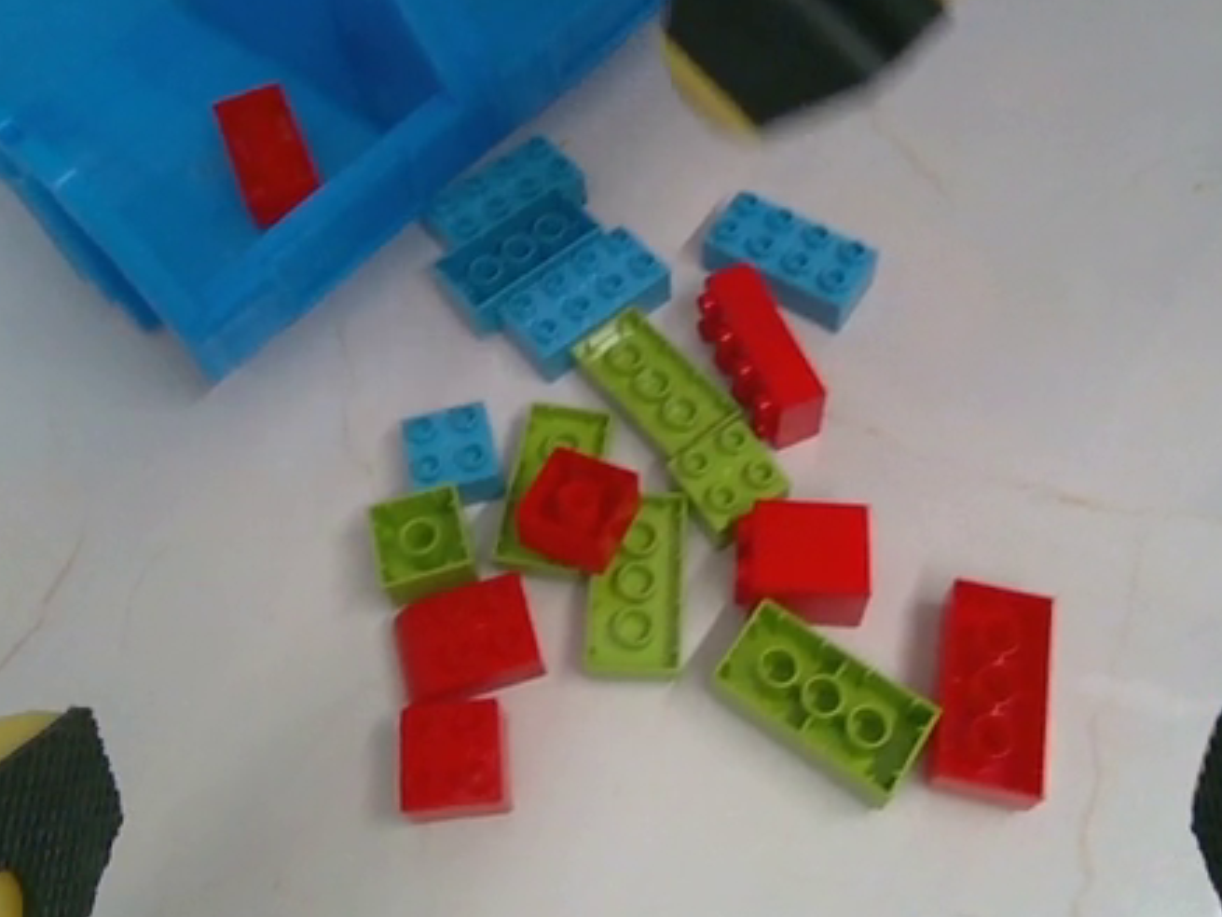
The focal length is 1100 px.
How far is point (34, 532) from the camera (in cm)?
40.8
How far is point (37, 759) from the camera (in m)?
0.09
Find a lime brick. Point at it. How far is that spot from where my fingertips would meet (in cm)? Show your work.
Where the fingertips would meet: pixel (646, 765), depth ≈ 9.4 cm
Lime brick: pixel (834, 708), depth ≈ 34.0 cm
Ahead = object depth - fingertip depth = 34.0 - 9.4 = 24.6 cm
Right of the fingertips ≈ 6.3 cm
Down from the fingertips ≈ 7.4 cm
Total distance = √(ahead² + right² + down²) = √(24.6² + 6.3² + 7.4²) = 26.5 cm
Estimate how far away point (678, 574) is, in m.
0.38
